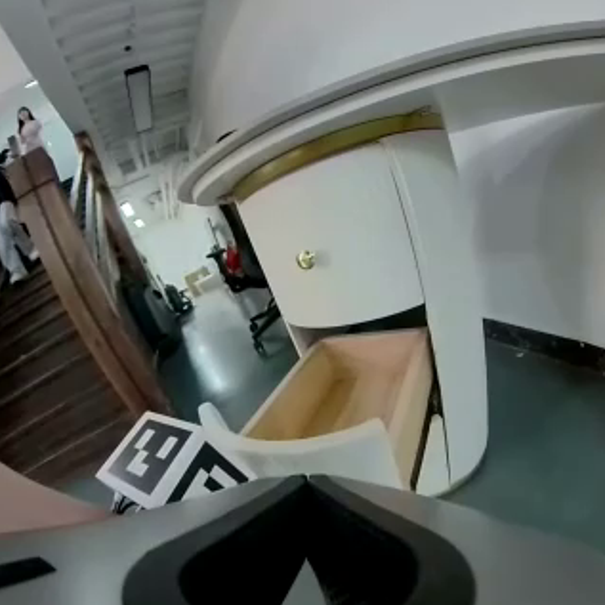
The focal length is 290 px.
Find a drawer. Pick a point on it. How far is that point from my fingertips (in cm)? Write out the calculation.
Where the fingertips would meet: pixel (299, 465), depth ≈ 10.7 cm
Drawer: pixel (338, 208), depth ≈ 33.4 cm
Forward = object depth - fingertip depth = 33.4 - 10.7 = 22.7 cm
Right of the fingertips ≈ 3.4 cm
Down from the fingertips ≈ -20.0 cm
Total distance = √(forward² + right² + down²) = √(22.7² + 3.4² + (-20.0)²) = 30.4 cm
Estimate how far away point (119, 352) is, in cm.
97.1
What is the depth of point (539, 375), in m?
0.740
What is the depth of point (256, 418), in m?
0.394
